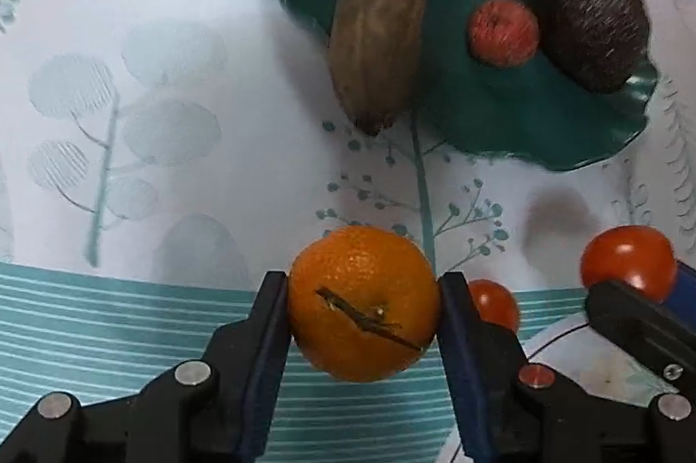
I need to know whether the orange mandarin is too wide for fingers that open to 1.6 cm. Is it?
A) No B) Yes
Answer: B
I need the dark avocado at the orange mandarin. Do I move it left or right in the picture?
A) left B) right
Answer: A
In the picture, would the orange mandarin be moved right or left to get to the small red tomato at 493,300?
A) right B) left
Answer: A
which way must the dark green leaf-shaped plate at 551,124 travel sideways to end up centred in the photo?
A) left B) right
Answer: A
Pretend the robot grabs the brown banana and brings it to the dark green leaf-shaped plate at 551,124. Does the gripper carry it left or right in the frame?
A) left B) right
Answer: B
The dark green leaf-shaped plate at 551,124 doesn't move, so does the orange mandarin have to travel farther from the camera or closer to the camera to get to it?
A) farther B) closer
Answer: A
Up or down in the image: which way must the small red tomato at 493,300 move to reach the dark green leaf-shaped plate at 551,124?
A) down B) up
Answer: B
Say whether the brown banana appears up or down from the small red tomato at 493,300 in the image.
A) down B) up
Answer: B
